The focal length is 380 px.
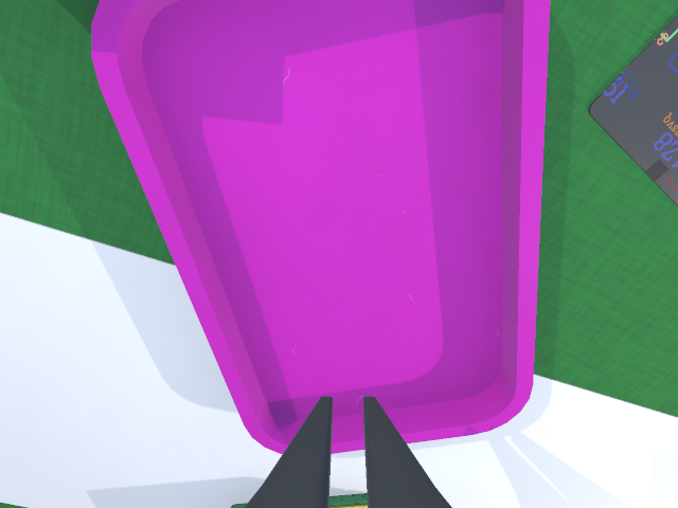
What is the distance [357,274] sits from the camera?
164 mm

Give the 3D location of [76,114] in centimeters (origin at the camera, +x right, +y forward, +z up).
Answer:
(-9.6, 13.9, 5.1)

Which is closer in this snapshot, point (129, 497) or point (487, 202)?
point (487, 202)

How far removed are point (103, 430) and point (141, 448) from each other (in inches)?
0.91

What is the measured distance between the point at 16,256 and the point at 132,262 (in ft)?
0.161

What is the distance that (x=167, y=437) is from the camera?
212 mm

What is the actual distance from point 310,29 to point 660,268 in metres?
0.177

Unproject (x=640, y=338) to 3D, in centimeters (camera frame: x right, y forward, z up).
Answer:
(14.7, 18.5, -4.1)

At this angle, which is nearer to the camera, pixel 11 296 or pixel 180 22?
pixel 180 22

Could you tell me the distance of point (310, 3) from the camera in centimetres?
12.1

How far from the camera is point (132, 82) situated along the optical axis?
0.122 m

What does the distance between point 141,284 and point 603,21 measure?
0.666ft

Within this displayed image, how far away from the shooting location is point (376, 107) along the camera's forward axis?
0.135 metres

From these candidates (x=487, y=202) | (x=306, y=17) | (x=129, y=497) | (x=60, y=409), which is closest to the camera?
(x=306, y=17)

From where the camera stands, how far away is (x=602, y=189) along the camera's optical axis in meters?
0.152

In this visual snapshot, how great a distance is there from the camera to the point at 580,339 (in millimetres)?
185

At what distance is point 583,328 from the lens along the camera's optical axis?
182mm
